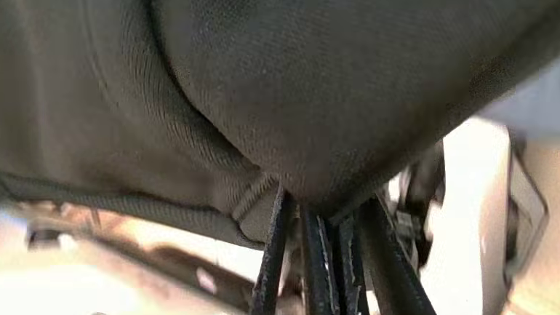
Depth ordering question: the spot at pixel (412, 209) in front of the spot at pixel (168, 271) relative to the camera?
no
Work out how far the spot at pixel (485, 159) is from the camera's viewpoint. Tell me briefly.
I'd estimate 0.681 meters.
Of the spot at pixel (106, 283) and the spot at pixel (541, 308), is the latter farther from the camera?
yes
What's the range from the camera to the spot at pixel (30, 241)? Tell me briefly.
About 0.427 meters from the camera.
